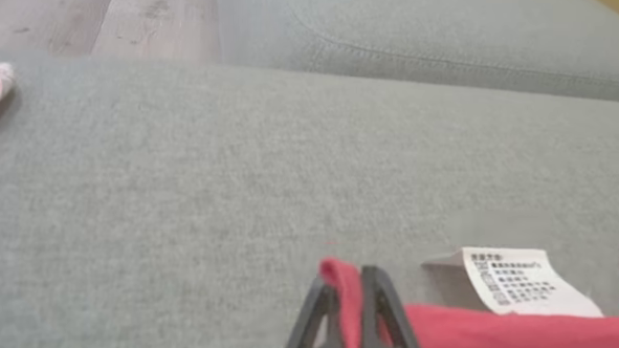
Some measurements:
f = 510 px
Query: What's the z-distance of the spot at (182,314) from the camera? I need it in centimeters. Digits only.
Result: 13.7
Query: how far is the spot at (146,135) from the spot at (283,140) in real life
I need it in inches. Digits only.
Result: 2.2
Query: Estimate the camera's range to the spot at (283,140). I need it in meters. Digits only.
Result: 0.226
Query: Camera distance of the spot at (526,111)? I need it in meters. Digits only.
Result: 0.310
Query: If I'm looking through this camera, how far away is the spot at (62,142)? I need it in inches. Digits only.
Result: 7.9
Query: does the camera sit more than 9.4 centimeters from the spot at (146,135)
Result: Yes
